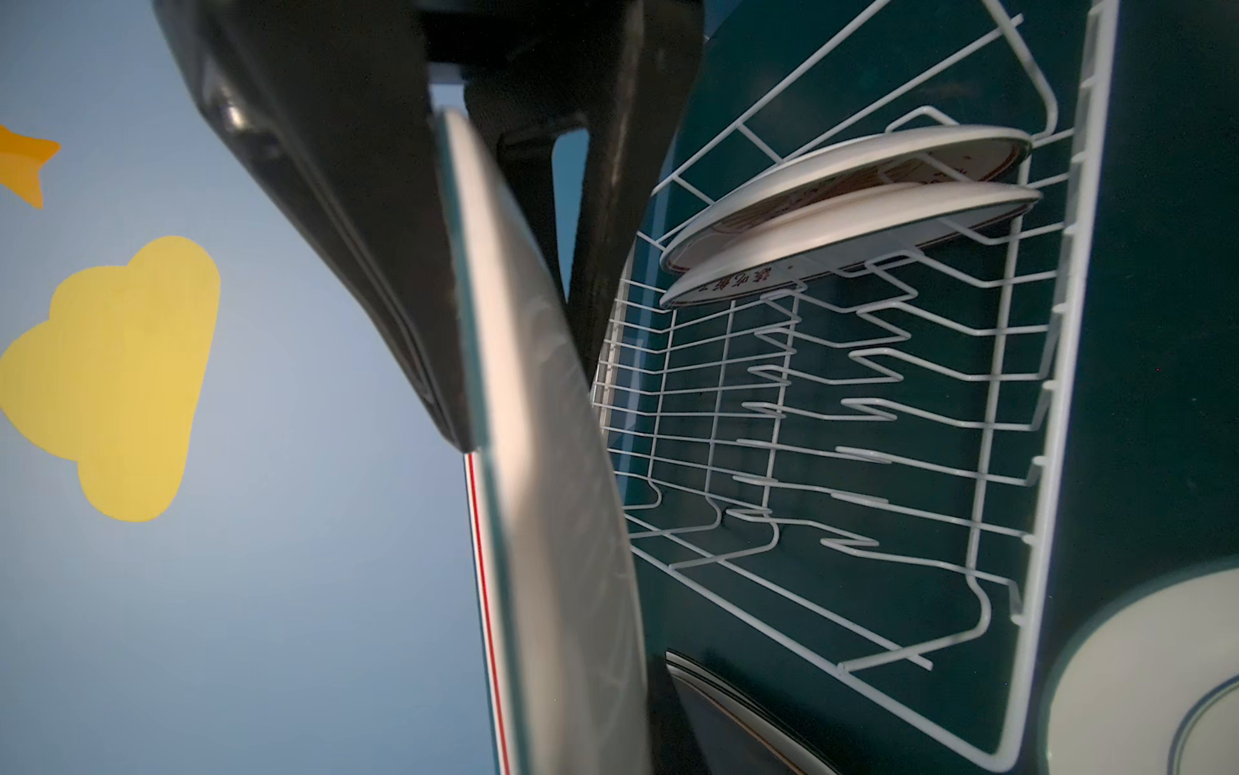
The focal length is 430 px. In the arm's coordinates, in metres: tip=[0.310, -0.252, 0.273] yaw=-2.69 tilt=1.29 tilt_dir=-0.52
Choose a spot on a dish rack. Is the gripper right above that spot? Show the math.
Dish rack: pixel (836, 421)
Spot straight below the gripper: (1087, 664)
Error right in the picture ~ -0.087 m
Error up in the picture ~ 0.157 m
Picture right, in the arm's axes = (cos(yaw), sin(yaw)) = (cos(-2.69), sin(-2.69)) = (-0.900, -0.436)
Picture up, in the arm's axes = (-sin(yaw), cos(yaw)) = (0.436, -0.900)
Move = error right * picture right + error up * picture up = -0.087 * (-0.900, -0.436) + 0.157 * (0.436, -0.900) = (0.147, -0.103) m
Target = tip + move = (0.310, -0.252) + (0.147, -0.103) = (0.457, -0.355) m
Length of the move = sqrt(0.147**2 + (-0.103)**2) = 0.179 m
Lined up (within 0.02 m)? 0.179 >= 0.02, so no
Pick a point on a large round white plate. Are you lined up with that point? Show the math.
Large round white plate: pixel (845, 168)
Spot straight below the gripper: (1087, 664)
Error right in the picture ~ 0.037 m (as if seen from straight overhead; perspective puts the point's pixel left of the landing spot)
Error up in the picture ~ 0.175 m
Picture right, in the arm's axes = (cos(yaw), sin(yaw)) = (cos(-2.69), sin(-2.69)) = (-0.900, -0.436)
Picture up, in the arm's axes = (-sin(yaw), cos(yaw)) = (0.436, -0.900)
Move = error right * picture right + error up * picture up = 0.037 * (-0.900, -0.436) + 0.175 * (0.436, -0.900) = (0.043, -0.174) m
Target = tip + move = (0.310, -0.252) + (0.043, -0.174) = (0.353, -0.426) m
Length of the move = sqrt(0.043**2 + (-0.174)**2) = 0.179 m
Lined up (within 0.02 m)? 0.179 >= 0.02, so no
